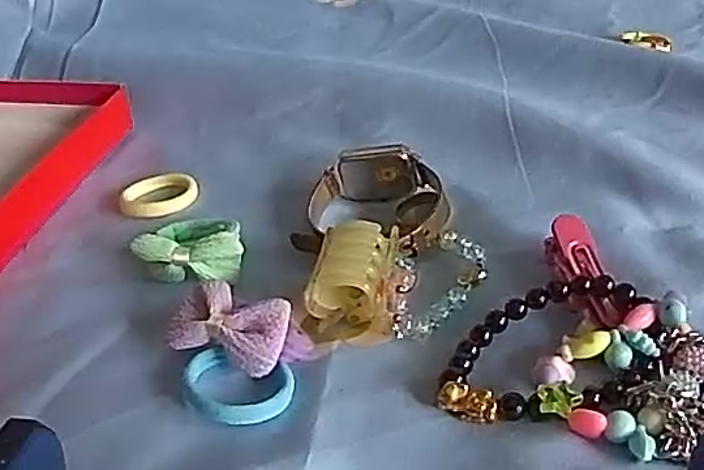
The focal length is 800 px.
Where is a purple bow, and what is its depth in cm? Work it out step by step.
Location: (256, 333)
Edge pixels: (180, 305), (307, 353)
Size in the image = sqrt((307 - 180)^2 + (353 - 305)^2) = 136 px
Real size ≈ 4.8 cm
Depth = focal length * real size / size in the image = 800 * 4.8 / 136 = 28.2 cm
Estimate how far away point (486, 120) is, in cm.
36.5
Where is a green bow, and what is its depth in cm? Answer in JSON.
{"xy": [197, 244], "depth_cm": 30.7}
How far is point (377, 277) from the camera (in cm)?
27.0
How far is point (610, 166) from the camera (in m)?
0.324
